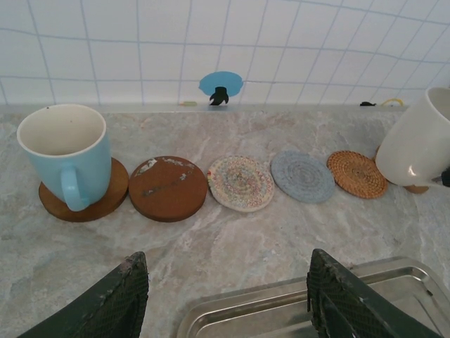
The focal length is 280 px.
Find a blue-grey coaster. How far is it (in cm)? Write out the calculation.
Location: (305, 179)
Edges: (273, 159), (331, 195)
Size in pixels = √((331 − 273)² + (195 − 159)²) = 68 px
Physical size ≈ 11.0 cm
Depth = focal length × physical size ÷ size in pixels = 280 × 11.0 ÷ 68 = 45.3 cm
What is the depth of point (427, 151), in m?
0.287
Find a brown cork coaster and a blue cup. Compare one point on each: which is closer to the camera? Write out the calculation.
Brown cork coaster: at (167, 184), depth ≈ 38.8 cm
Blue cup: at (63, 137), depth ≈ 32.5 cm
Comparison: 32.5 < 38.8
Closer: blue cup
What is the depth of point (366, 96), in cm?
67.6
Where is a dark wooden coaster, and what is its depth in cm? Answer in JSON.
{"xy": [114, 196], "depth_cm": 36.1}
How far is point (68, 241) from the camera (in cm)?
32.3
